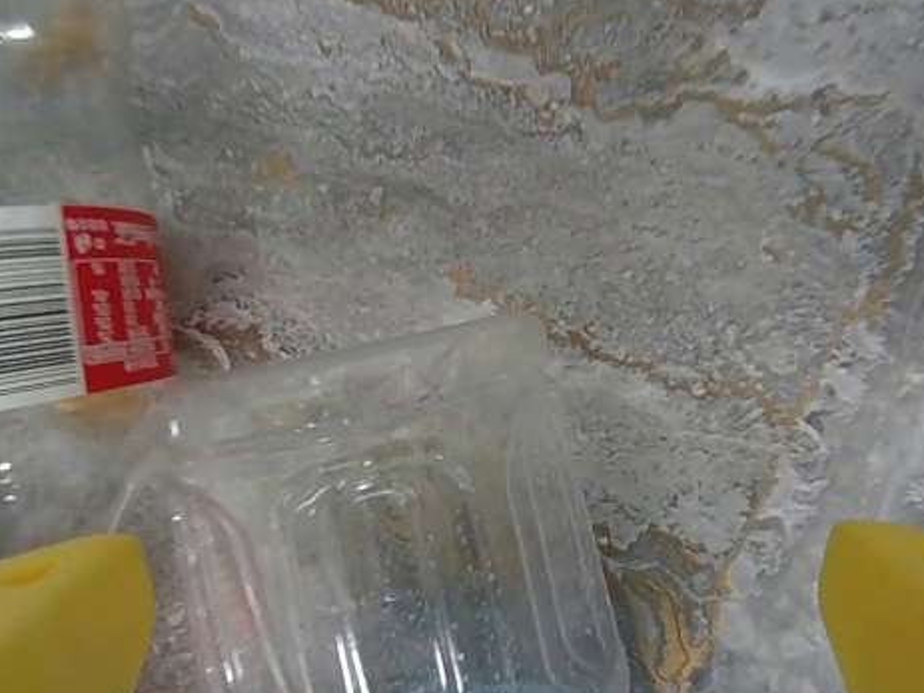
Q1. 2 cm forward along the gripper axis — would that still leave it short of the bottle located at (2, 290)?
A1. Yes.

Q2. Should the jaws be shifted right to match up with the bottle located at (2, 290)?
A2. No.

